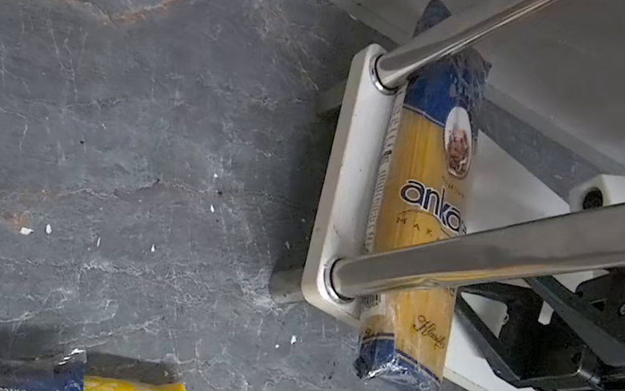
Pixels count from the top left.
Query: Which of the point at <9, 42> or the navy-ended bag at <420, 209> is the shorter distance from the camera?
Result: The point at <9, 42> is in front.
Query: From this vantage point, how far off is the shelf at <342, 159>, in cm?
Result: Approximately 40.4 cm.
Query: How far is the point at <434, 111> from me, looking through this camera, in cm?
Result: About 42.3 cm from the camera.
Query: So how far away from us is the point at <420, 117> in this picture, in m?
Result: It's roughly 0.419 m from the lens.
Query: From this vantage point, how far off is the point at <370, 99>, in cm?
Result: Somewhere near 43.3 cm.
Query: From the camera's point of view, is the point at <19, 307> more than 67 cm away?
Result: no
